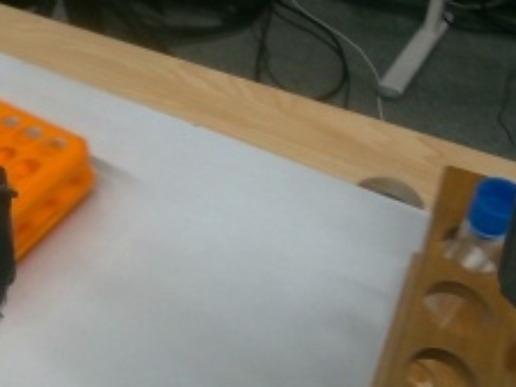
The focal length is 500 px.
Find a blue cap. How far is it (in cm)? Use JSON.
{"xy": [494, 199], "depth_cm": 16.9}
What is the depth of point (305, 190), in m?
0.342
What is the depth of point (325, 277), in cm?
29.2
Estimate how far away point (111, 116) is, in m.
0.414
